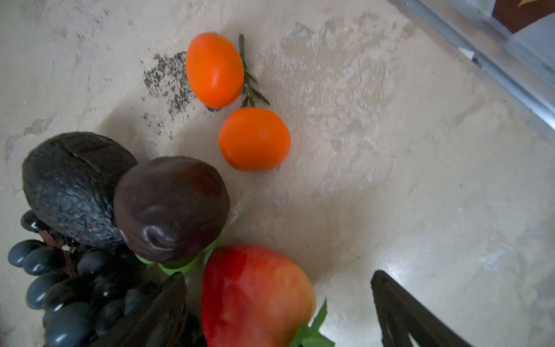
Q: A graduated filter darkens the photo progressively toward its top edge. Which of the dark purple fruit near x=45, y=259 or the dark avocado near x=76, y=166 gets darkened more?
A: the dark avocado
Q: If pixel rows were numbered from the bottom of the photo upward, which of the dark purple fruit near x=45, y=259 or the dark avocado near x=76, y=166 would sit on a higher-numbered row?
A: the dark avocado
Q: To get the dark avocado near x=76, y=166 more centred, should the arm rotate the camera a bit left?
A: yes
